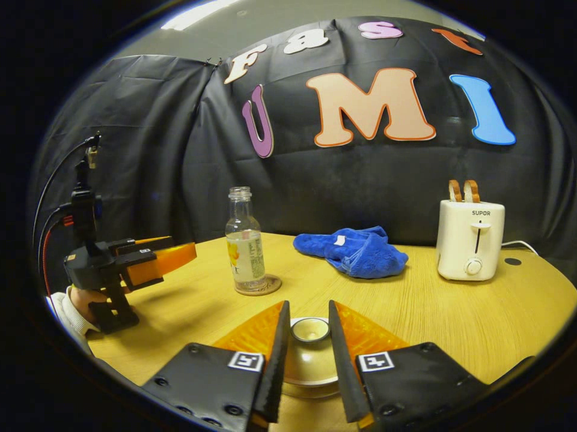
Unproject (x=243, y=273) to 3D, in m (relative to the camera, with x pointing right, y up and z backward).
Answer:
(-0.078, -0.109, -0.309)

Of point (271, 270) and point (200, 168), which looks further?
point (200, 168)

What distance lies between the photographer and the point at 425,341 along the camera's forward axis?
14.1 cm

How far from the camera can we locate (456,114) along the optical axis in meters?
0.325

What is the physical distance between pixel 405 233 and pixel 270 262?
428 mm

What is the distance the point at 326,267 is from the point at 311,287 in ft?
0.365

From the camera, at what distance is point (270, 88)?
63.1 cm

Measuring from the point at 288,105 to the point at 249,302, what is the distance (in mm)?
704

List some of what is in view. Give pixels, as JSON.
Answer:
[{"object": "ceiling strip lamp", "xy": [208, 9]}, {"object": "teacup lid", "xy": [309, 328]}]

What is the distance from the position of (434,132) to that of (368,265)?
47.1cm

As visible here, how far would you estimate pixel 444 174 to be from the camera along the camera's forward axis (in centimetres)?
40.8

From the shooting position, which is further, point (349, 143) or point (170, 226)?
point (170, 226)

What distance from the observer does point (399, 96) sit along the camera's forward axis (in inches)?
16.06

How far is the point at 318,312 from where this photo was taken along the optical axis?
0.254 meters

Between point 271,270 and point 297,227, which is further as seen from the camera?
point 297,227

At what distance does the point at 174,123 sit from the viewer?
25.46 inches

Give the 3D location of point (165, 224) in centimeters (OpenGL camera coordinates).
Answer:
(-53.8, -3.8, -71.7)

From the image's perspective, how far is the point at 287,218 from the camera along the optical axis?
74.3cm
